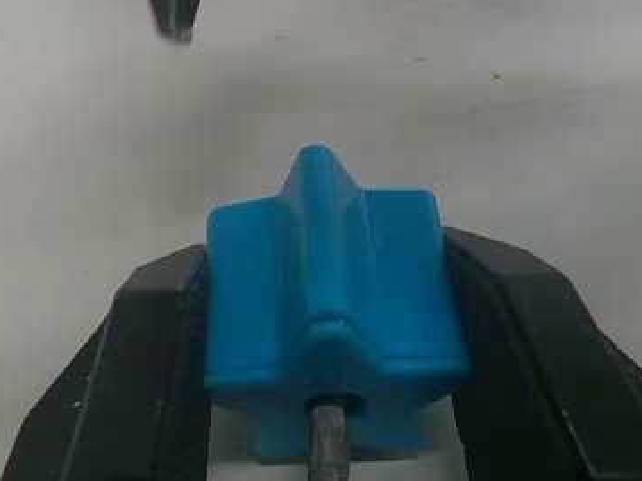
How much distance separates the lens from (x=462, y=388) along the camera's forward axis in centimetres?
8.3

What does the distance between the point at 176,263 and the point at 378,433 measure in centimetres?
3.3

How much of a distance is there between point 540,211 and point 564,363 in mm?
63

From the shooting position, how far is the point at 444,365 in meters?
0.079

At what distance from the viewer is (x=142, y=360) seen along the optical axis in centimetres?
6.8

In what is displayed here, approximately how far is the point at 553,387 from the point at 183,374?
3.4cm

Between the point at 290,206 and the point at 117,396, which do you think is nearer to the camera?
the point at 117,396

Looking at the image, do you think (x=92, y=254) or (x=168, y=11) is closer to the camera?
(x=168, y=11)

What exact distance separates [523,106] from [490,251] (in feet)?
0.228

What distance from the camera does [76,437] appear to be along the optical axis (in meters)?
0.062

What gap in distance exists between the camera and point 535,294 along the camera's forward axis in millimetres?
75

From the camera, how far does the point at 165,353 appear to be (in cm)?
6.9

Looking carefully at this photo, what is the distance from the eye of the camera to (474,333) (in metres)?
0.080

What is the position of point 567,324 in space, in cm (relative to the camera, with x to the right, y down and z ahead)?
(2.4, 0.8, 7.2)

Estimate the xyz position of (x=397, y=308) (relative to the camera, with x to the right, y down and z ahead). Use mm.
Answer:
(9, 8, 84)

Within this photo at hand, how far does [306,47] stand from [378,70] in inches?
0.71

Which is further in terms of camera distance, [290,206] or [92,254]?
[92,254]

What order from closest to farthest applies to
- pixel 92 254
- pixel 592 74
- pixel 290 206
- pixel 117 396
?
pixel 117 396 < pixel 290 206 < pixel 92 254 < pixel 592 74

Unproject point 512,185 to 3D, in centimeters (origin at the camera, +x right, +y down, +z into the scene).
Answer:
(3.4, -1.0, 13.1)

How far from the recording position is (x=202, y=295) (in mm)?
85

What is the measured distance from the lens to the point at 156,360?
6.8cm

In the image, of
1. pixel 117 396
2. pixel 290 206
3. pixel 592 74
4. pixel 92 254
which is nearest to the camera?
pixel 117 396
